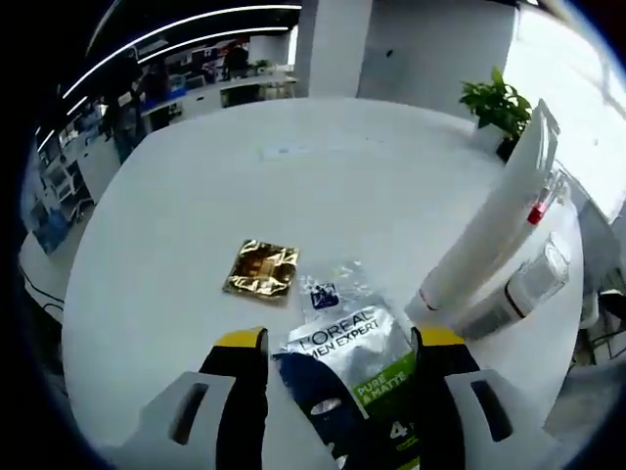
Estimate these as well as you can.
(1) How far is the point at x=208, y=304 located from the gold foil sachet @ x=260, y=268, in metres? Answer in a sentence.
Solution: The vector from the point at x=208, y=304 to the gold foil sachet @ x=260, y=268 has a length of 0.061 metres.
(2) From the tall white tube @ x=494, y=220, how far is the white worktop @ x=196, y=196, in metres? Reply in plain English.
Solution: Straight-line distance, the tall white tube @ x=494, y=220 to the white worktop @ x=196, y=196: 0.333 metres.
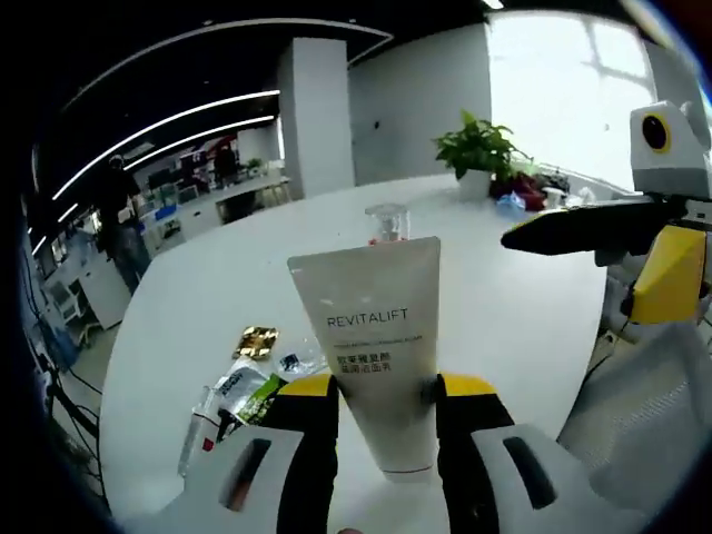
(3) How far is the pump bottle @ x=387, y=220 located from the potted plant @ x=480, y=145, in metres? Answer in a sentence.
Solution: The vector from the pump bottle @ x=387, y=220 to the potted plant @ x=480, y=145 has a length of 0.829 metres.
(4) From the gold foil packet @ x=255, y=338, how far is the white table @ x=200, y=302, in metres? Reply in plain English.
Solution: Straight-line distance, the gold foil packet @ x=255, y=338 to the white table @ x=200, y=302: 0.211 metres.
